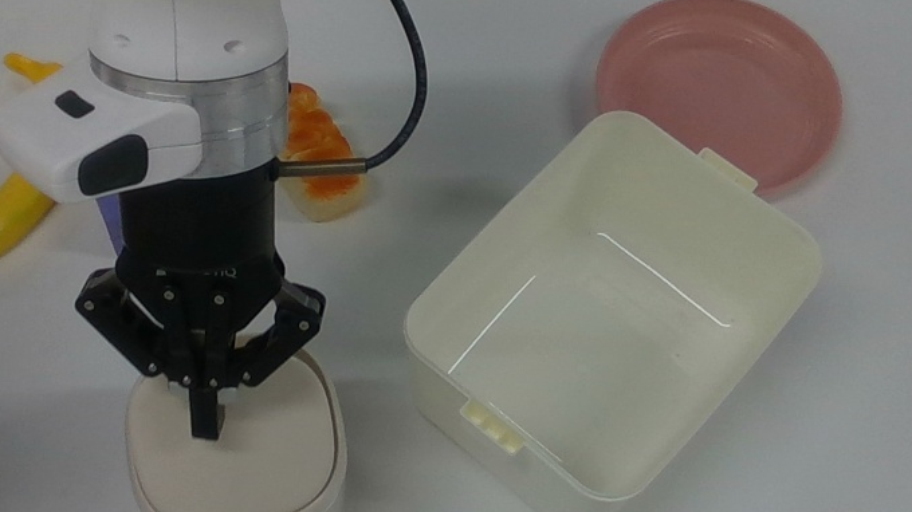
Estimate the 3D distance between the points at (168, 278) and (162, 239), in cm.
4.6
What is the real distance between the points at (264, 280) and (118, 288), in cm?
7.9
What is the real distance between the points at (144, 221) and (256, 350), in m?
0.115
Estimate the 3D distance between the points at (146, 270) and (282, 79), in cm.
12.8
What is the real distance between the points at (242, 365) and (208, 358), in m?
0.020
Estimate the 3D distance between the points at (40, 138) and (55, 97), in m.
0.029
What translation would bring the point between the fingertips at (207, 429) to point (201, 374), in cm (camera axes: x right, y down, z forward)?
0.1, -3.2, -2.3
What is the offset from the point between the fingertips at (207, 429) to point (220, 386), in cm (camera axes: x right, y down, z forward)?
1.3, -2.6, -3.5
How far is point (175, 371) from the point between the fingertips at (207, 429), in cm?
5.2
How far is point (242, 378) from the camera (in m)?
0.629
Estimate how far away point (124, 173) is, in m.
0.505
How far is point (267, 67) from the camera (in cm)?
51.6
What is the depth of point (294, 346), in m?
0.613
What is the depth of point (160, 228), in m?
0.551
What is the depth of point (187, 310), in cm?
60.7
